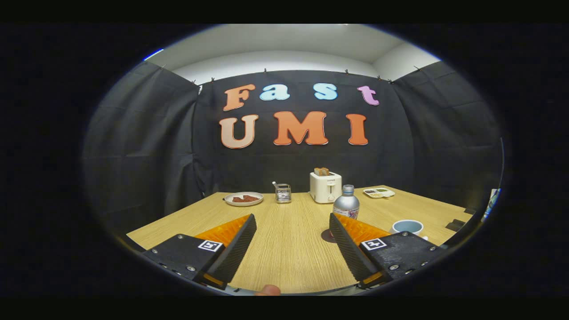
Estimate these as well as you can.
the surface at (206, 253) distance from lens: 6.2 cm
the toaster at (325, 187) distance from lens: 60.5 cm
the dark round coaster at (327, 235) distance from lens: 32.7 cm
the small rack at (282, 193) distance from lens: 66.5 cm
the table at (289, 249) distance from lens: 27.8 cm
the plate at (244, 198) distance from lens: 71.4 cm
